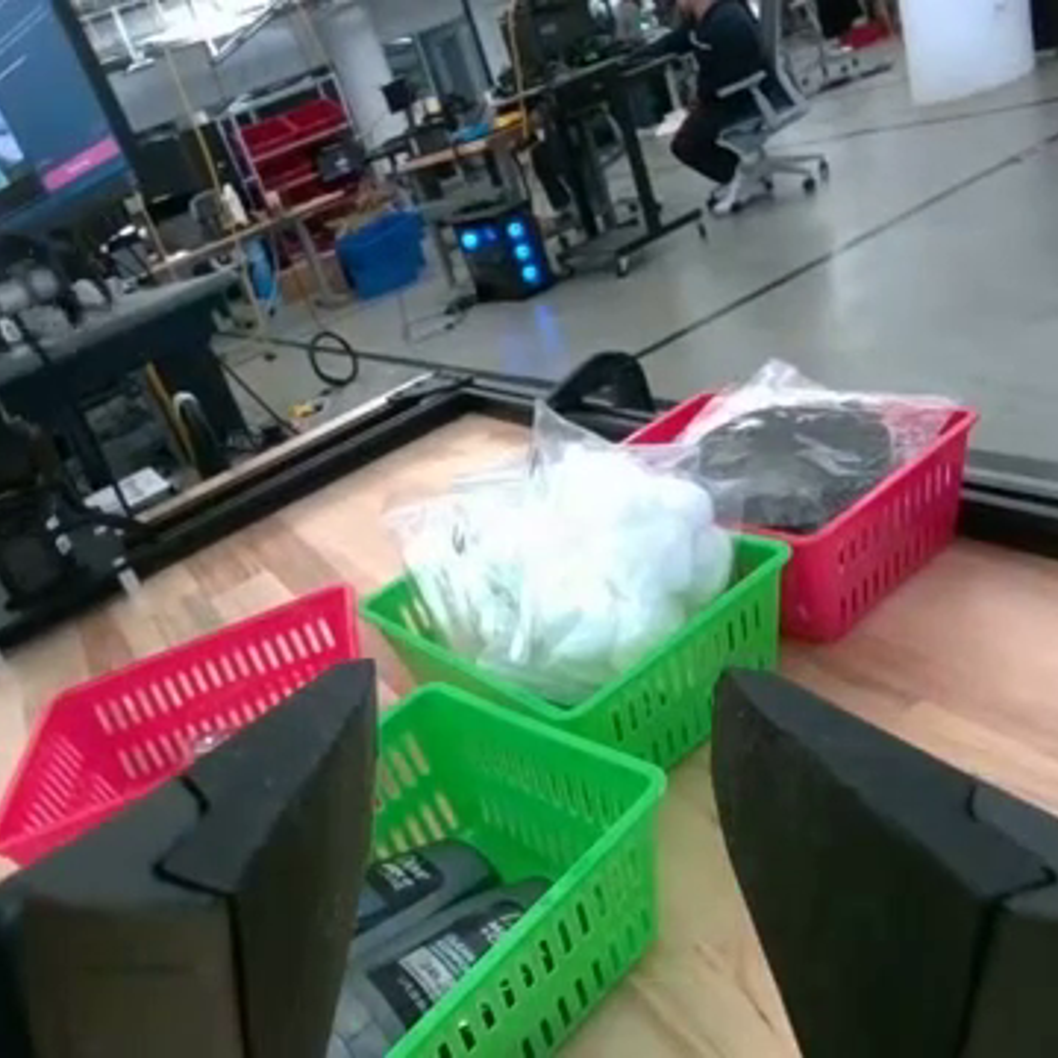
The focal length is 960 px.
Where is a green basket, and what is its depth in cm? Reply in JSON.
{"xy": [645, 715], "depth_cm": 31.8}
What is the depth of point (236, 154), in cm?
453.5
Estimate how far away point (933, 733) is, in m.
0.316
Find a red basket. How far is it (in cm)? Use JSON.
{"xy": [121, 724], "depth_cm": 44.6}
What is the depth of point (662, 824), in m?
0.319
